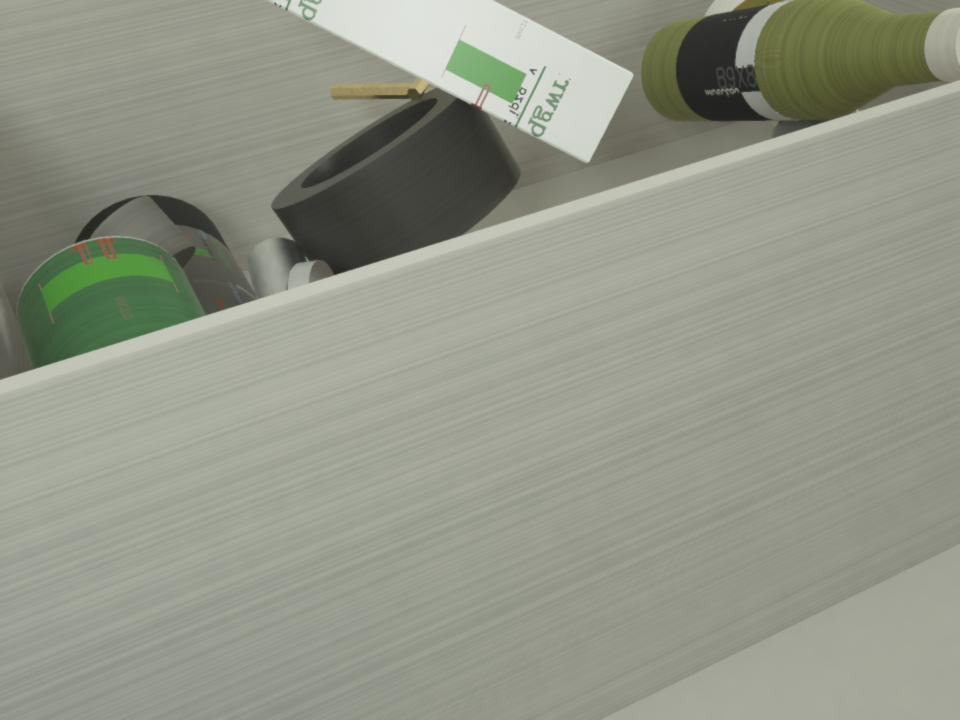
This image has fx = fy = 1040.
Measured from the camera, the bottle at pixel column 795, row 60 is 49.7 cm away.
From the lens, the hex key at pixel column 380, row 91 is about 51.9 cm away.
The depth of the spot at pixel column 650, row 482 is 33.3 cm.
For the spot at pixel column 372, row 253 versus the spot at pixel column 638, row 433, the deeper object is the spot at pixel column 372, row 253.
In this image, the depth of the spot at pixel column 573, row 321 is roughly 28.2 cm.
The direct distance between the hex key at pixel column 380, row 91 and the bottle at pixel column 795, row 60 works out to 20.2 cm.
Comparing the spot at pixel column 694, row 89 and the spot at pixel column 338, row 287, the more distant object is the spot at pixel column 694, row 89.
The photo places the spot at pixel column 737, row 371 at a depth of 32.4 cm.
